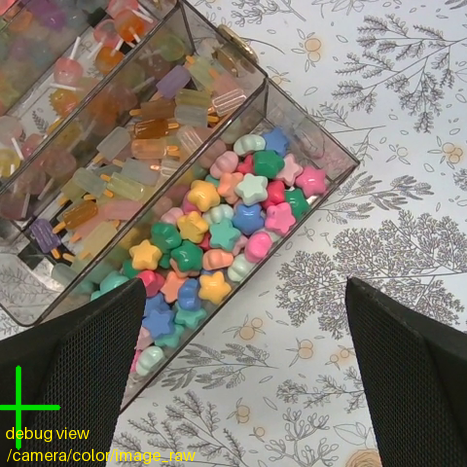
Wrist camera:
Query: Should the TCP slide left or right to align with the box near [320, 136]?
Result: right
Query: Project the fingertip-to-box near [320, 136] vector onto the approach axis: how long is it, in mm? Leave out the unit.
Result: 125
